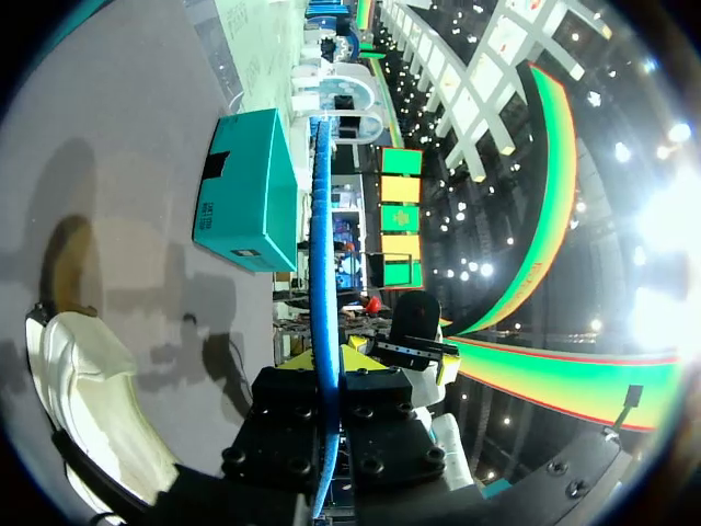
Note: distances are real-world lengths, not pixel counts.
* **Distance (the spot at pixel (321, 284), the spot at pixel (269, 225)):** 2.3 ft
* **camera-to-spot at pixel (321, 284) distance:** 0.2 ft
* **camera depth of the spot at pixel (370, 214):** 23.1 ft
